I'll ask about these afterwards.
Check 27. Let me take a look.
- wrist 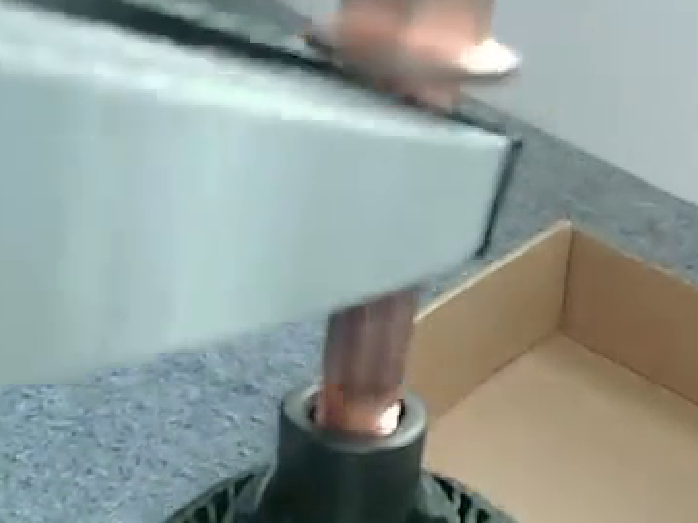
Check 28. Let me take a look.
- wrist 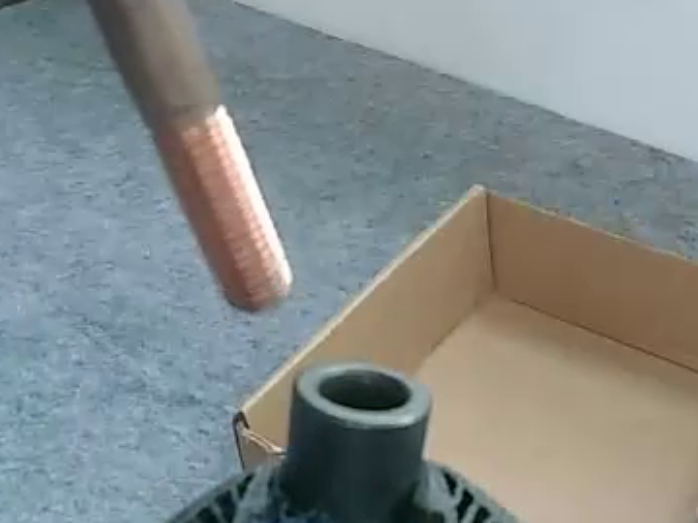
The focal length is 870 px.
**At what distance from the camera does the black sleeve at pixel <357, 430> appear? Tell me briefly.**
About 10.4 centimeters from the camera.

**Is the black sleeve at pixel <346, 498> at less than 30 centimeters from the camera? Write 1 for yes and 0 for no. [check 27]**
1

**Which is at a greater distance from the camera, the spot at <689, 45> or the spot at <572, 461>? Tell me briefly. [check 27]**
Farther: the spot at <689, 45>

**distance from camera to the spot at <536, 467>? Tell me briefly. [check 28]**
The depth is 30.6 centimeters.

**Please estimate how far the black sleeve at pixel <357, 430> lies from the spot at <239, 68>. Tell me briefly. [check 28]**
Just about 51.3 centimeters.

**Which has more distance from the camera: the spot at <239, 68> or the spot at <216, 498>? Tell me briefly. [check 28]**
The more distant is the spot at <239, 68>.

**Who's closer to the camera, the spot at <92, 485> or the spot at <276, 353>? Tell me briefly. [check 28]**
That would be the spot at <92, 485>.

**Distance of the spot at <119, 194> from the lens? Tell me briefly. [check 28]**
46.9 centimeters.

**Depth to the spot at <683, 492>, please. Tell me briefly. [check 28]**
29.5 centimeters.

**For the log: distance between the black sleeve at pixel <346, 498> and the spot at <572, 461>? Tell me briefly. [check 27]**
I'd say 22.8 centimeters.

